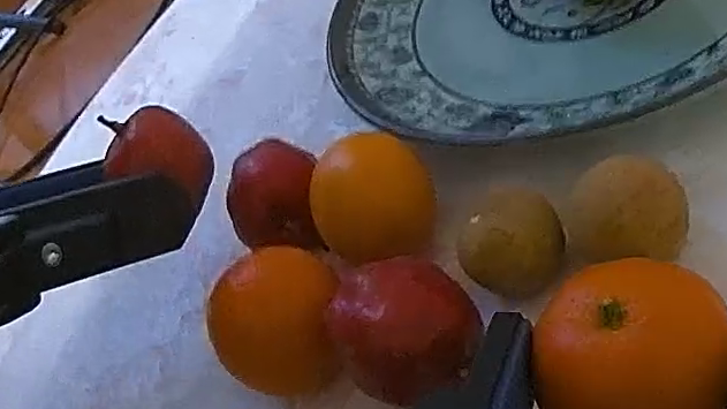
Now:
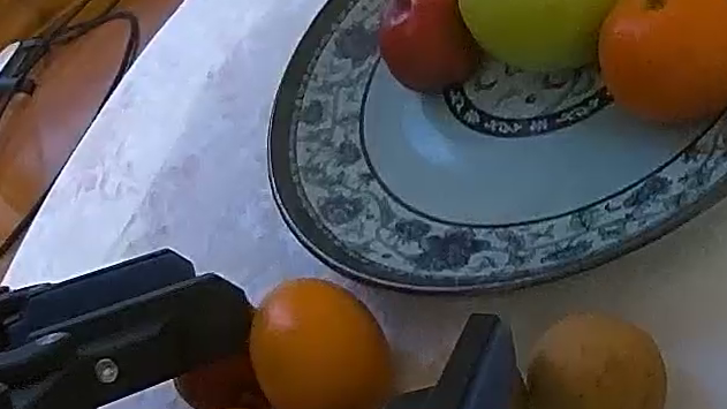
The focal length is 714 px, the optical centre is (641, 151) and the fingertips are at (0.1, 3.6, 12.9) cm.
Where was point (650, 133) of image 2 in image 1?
[677, 36]
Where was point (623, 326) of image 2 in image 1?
[652, 165]
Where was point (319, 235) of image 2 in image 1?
[376, 110]
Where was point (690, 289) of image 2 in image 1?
[712, 156]
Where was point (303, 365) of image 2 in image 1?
[359, 205]
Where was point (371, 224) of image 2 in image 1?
[423, 106]
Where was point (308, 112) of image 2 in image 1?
[363, 21]
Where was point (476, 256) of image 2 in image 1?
[520, 126]
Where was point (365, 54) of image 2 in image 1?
out of view
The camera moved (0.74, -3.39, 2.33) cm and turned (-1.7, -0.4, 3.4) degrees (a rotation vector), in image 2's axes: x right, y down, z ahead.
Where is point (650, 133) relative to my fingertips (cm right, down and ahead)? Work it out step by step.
Same point in image 1: (677, 36)
Lens distortion: small
Corrected for the turn = (677, 36) rotated by (1.7, 0.4, -3.4) degrees = (675, 12)
Disparity in y = 12 - 133 = -121 px
Pixels from centre = 12 - 151 = -139 px
Depth = (focal length * move down - pixels from centre * move ahead) / disparity = (714 * (-3.39) - (-139) * 2.33) / (-121) = (-2420.46 - (-323.87)) / (-121) = -2096.59 / (-121) = 17.3 cm
Right of the camera = (x - centre x) * depth / focal length = (650 - 641) * 17.3 / 714 = 0.2 cm
Down from the camera = (y - centre y) * depth / focal length = (133 - 151) * 17.3 / 714 = -0.4 cm
From the fingertips = (right, down, depth) - fingertips = (0.2, -0.4, 17.3) - (0.1, 3.6, 12.9) = (0.1, -4.0, 4.4) cm
Between the fingers? no
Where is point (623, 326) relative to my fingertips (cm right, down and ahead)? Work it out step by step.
Same point in image 1: (652, 165)
Lens distortion: small
Corrected for the turn = (652, 165) rotated by (1.7, 0.4, -3.4) degrees = (657, 143)
Disparity in y = 143 - 326 = -183 px
Pixels from centre = 143 - 151 = -8 px
Depth = (focal length * move down - pixels from centre * move ahead) / disparity = (714 * (-3.39) - (-8) * 2.33) / (-183) = (-2420.46 - (-18.64)) / (-183) = -2401.82 / (-183) = 13.1 cm
Right of the camera = (x - centre x) * depth / focal length = (623 - 641) * 13.1 / 714 = -0.3 cm
Down from the camera = (y - centre y) * depth / focal length = (326 - 151) * 13.1 / 714 = 3.2 cm
From the fingertips = (right, down, depth) - fingertips = (-0.3, 3.2, 13.1) - (0.1, 3.6, 12.9) = (-0.4, -0.4, 0.2) cm
Between the fingers? yes
